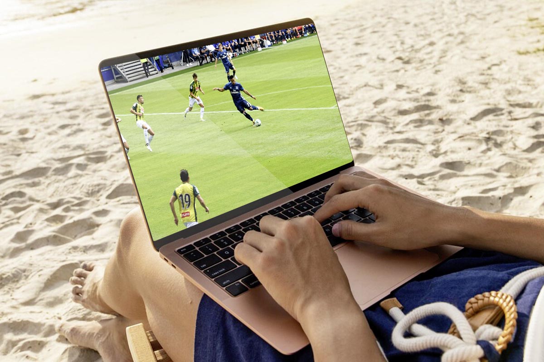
Question: Would you mind estimating how wide the laptop located at (244,162) is?
[A] 84cm [B] 154cm [C] 46cm [D] 26cm
Answer: D

Question: How distant is the laptop keyboard located at (228,237) from the keyboard key located at (233,275)?
[A] 3cm [B] 2cm [C] 5cm [D] 8cm
Answer: D

Question: Give the depth of the keyboard key located at (233,275) relative to the camera.
[A] 37cm [B] 73cm
Answer: B

Question: Could you estimate how far the laptop keyboard is from the camera?
[A] 80cm [B] 43cm
Answer: A

Question: I'm curious how long the keyboard key located at (233,275) is.
[A] 7cm [B] 3cm
Answer: B

